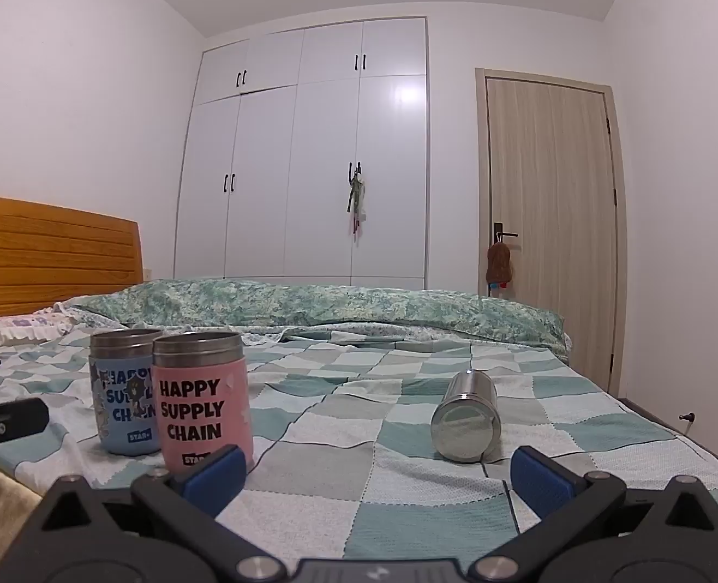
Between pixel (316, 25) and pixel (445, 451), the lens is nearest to pixel (445, 451).
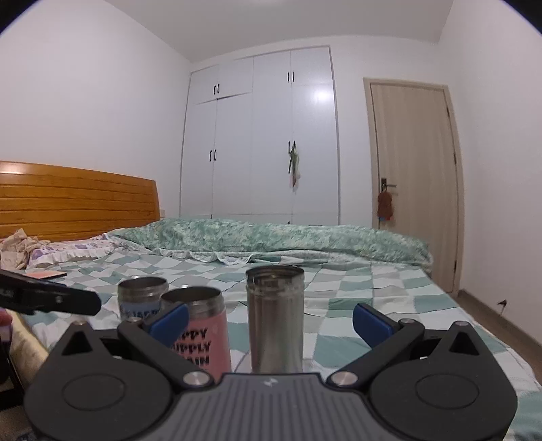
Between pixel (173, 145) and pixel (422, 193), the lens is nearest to pixel (422, 193).
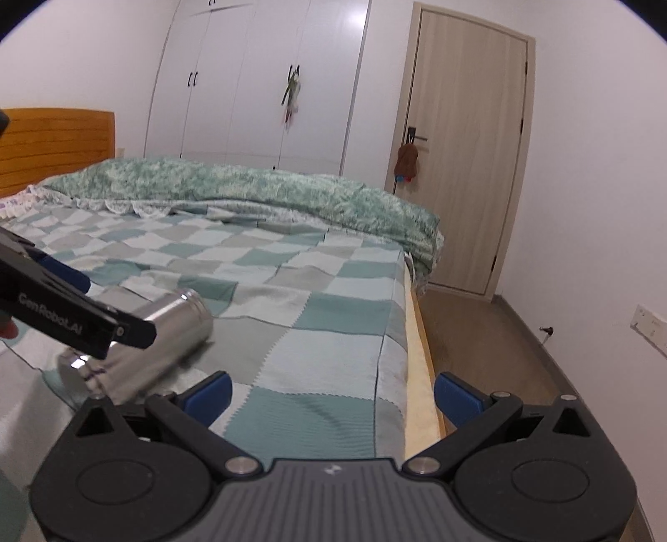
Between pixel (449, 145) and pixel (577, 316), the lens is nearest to pixel (577, 316).
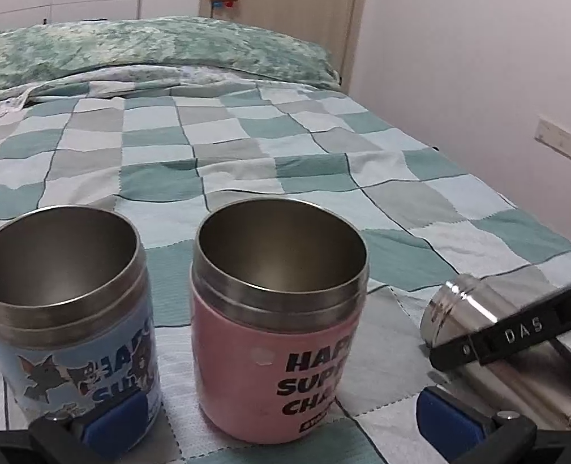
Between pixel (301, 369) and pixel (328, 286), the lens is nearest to pixel (301, 369).
